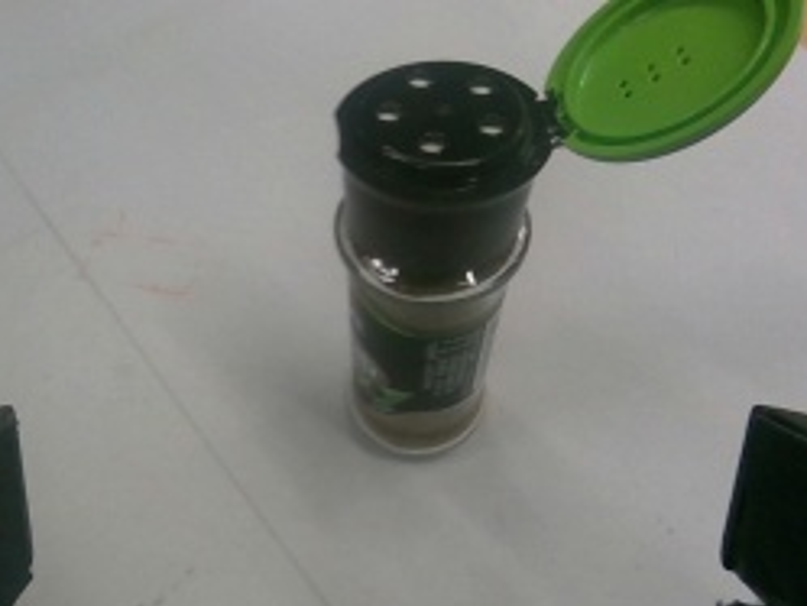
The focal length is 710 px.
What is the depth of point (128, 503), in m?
0.208
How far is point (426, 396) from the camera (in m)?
0.180
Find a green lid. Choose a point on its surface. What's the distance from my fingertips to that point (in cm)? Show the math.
Where the fingertips would meet: pixel (365, 429), depth ≈ 11.2 cm
Green lid: pixel (672, 63), depth ≈ 12.3 cm
Ahead = object depth − fingertip depth = 12.3 − 11.2 = 1.1 cm
Right of the fingertips ≈ 5.5 cm
Down from the fingertips ≈ -6.4 cm
Distance = √(ahead² + right² + down²) = √(1.1² + 5.5² + (-6.4)²) = 8.5 cm
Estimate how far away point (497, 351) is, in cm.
22.6
